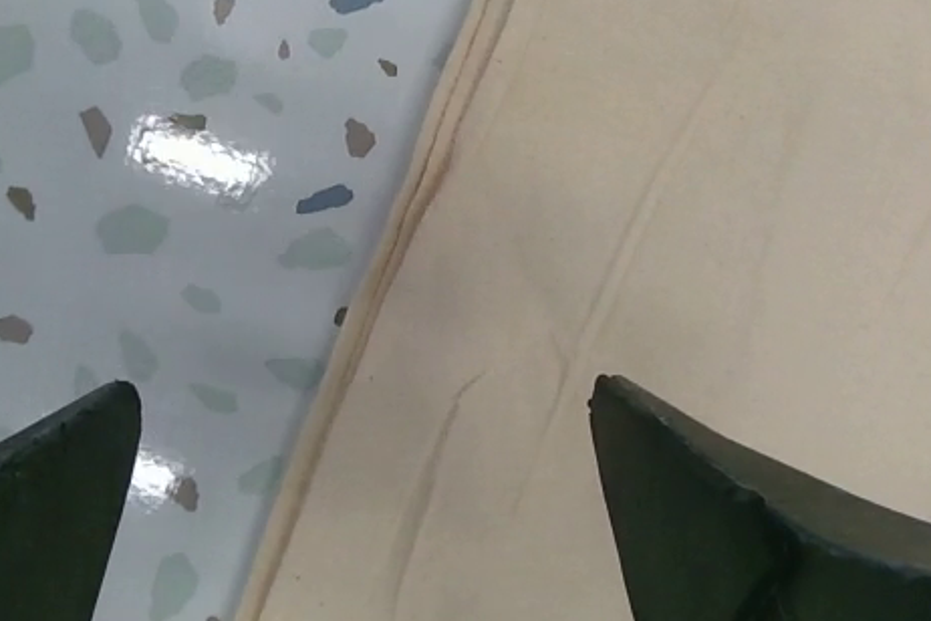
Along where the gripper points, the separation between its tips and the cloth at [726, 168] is ten centimetres.
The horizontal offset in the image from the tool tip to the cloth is ten centimetres right.
